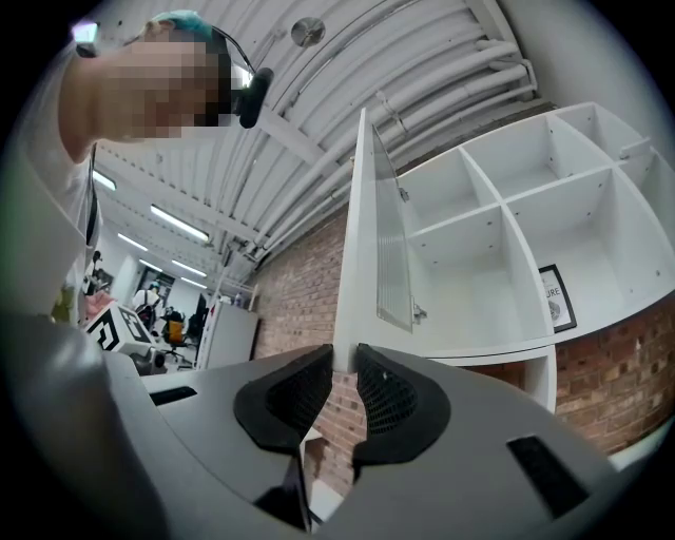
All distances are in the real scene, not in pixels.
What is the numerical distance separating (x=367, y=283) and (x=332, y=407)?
954 millimetres

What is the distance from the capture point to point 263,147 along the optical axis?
1.380m

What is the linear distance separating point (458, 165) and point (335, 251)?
1.002 m

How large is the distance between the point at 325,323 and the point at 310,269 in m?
0.609

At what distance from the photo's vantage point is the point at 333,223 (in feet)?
5.035

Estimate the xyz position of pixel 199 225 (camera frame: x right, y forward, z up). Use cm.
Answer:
(-294.6, 260.8, 89.9)

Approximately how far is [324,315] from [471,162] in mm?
1108

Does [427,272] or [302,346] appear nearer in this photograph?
[427,272]

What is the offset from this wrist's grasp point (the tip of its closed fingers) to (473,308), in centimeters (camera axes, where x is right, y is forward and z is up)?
(42.8, 31.2, -7.6)

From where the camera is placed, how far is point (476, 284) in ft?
1.434

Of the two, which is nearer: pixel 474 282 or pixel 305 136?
pixel 474 282

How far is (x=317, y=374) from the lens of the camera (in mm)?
84

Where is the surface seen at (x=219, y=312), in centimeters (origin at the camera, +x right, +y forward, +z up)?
(-144.5, 158.9, -52.8)

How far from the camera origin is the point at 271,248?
2.318 m

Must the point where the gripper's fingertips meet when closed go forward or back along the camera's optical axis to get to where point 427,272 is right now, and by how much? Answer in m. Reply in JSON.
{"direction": "forward", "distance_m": 0.425}

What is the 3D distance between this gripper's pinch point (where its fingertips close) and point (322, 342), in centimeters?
98.9

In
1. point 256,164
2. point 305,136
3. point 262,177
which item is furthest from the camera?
point 262,177

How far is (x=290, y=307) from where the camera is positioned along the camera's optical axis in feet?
4.901

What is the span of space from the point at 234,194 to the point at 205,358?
2.224 metres

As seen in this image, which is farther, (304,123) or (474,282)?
(304,123)

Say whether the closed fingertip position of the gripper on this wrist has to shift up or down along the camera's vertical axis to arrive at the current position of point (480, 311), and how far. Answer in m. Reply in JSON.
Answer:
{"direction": "down", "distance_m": 0.083}

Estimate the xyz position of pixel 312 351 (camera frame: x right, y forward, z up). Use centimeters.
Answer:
(-1.8, 9.2, -5.2)

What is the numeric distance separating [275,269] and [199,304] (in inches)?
83.43

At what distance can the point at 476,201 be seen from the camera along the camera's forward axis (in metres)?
0.516

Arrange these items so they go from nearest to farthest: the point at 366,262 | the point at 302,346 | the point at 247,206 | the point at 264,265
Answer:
the point at 366,262 → the point at 302,346 → the point at 247,206 → the point at 264,265

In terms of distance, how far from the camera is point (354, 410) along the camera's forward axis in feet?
2.047

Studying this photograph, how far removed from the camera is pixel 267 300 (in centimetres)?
208.3
